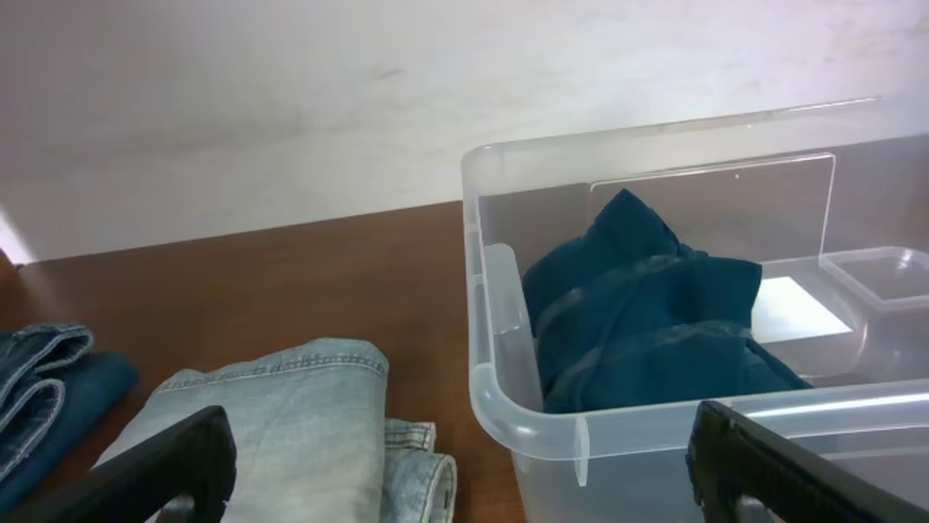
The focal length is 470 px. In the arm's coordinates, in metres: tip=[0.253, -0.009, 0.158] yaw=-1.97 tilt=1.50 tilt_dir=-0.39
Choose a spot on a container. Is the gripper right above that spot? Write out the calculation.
Container: pixel (501, 392)
Where the gripper would land: below the image
Error right in the image: about 0.008 m
Error up in the image: about 0.040 m
Image right, in the arm's axes = (cos(yaw), sin(yaw)) = (cos(-1.97), sin(-1.97)) = (-0.389, -0.921)
Image up, in the arm's axes = (-sin(yaw), cos(yaw)) = (0.921, -0.389)
Move = error right * image right + error up * image up = 0.008 * (-0.389, -0.921) + 0.040 * (0.921, -0.389) = (0.034, -0.023) m
New position = tip + move = (0.253, -0.009) + (0.034, -0.023) = (0.287, -0.032) m
Distance to move = sqrt(0.034^2 + (-0.023)^2) = 0.041 m
Lined up (within 0.02 m)? 0.041 >= 0.02, so no
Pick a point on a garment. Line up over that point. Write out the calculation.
Garment: pixel (653, 320)
Where the gripper would land: below the image
Error right in the image: about 0.097 m
Error up in the image: about 0.149 m
Image right, in the arm's axes = (cos(yaw), sin(yaw)) = (cos(-1.97), sin(-1.97)) = (-0.389, -0.921)
Image up, in the arm's axes = (-sin(yaw), cos(yaw)) = (0.921, -0.389)
Move = error right * image right + error up * image up = 0.097 * (-0.389, -0.921) + 0.149 * (0.921, -0.389) = (0.099, -0.147) m
New position = tip + move = (0.253, -0.009) + (0.099, -0.147) = (0.352, -0.156) m
Distance to move = sqrt(0.099^2 + (-0.147)^2) = 0.177 m
Lined up before the move (within 0.02 m)? 0.177 >= 0.02, so no
